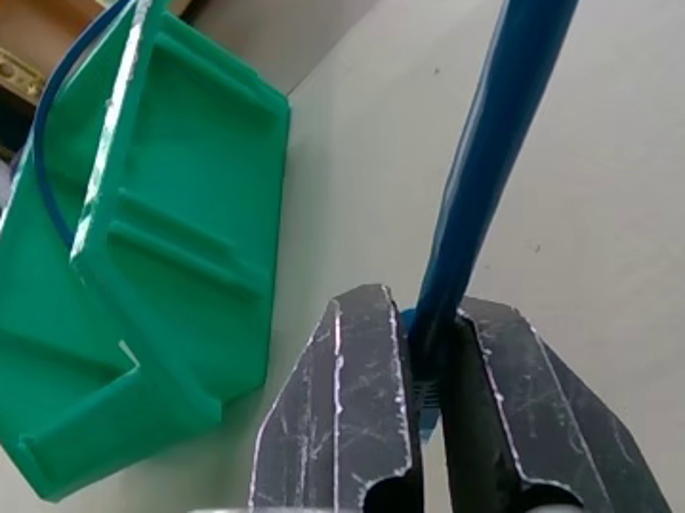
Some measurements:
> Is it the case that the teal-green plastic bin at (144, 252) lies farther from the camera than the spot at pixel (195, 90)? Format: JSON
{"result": false}
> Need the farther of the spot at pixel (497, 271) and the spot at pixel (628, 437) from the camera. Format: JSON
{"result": "spot at pixel (497, 271)"}
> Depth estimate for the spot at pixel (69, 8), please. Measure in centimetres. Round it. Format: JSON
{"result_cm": 46}
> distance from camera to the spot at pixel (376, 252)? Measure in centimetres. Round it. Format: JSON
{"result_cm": 25}
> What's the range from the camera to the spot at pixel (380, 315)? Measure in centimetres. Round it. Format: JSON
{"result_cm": 8}
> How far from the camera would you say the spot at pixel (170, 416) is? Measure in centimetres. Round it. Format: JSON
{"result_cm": 24}
